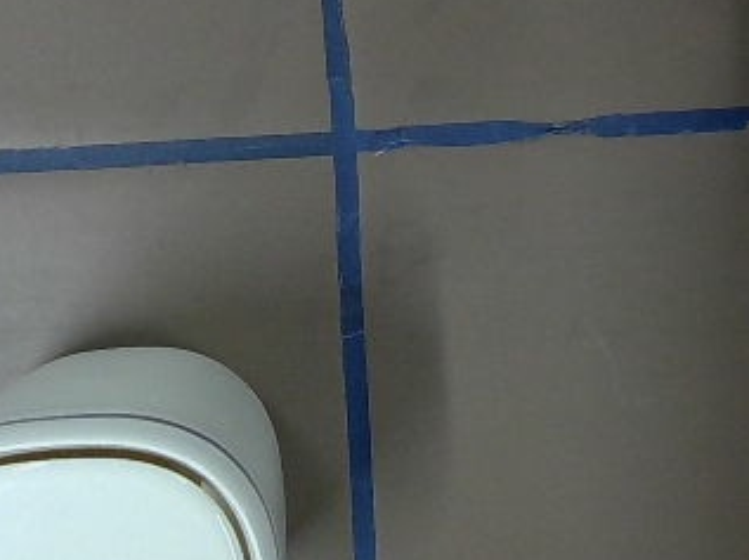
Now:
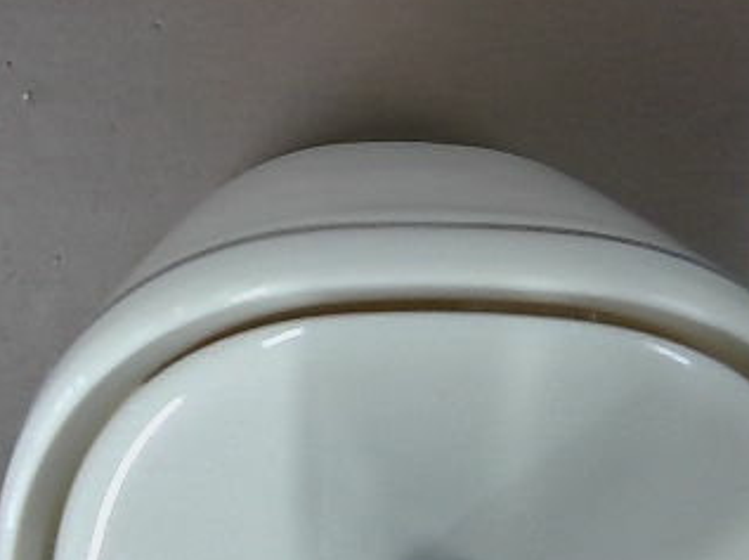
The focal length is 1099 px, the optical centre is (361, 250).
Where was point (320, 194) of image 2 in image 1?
[43, 393]
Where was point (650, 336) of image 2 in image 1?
[138, 459]
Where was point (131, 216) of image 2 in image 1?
out of view
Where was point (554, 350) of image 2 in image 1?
[97, 469]
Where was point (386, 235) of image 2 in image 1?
[24, 426]
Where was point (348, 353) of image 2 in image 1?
[10, 478]
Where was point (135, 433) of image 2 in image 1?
out of view
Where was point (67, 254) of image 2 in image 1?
out of view
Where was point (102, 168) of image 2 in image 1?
out of view
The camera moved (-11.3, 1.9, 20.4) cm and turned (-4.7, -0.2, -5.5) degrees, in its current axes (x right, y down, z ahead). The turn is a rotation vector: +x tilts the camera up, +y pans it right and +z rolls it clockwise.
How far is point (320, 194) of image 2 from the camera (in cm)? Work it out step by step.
Match in image 1: (43, 393)
Lens distortion: small
Corrected for the turn = (43, 393) rotated by (4.7, 0.2, 5.5) degrees = (41, 271)
Parallax in x = 41 - 320 = -279 px
Pixels from centre = 41 - 361 = -320 px
Depth = (focal length * move right - pixels from centre * move ahead) / parallax = (1099 * (-11.3) - (-320) * 20.4) / (-279) = (-12418.7 - (-6528)) / (-279) = -5890.7 / (-279) = 21.1 cm
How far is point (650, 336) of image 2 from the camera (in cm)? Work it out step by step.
Match in image 1: (138, 459)
Lens distortion: small
Corrected for the turn = (138, 459) rotated by (4.7, 0.2, 5.5) degrees = (130, 345)
Parallax in x = 130 - 650 = -520 px
Pixels from centre = 130 - 361 = -231 px
Depth = (focal length * move right - pixels from centre * move ahead) / parallax = (1099 * (-11.3) - (-231) * 20.4) / (-520) = (-12418.7 - (-4712.4)) / (-520) = -7706.3 / (-520) = 14.8 cm
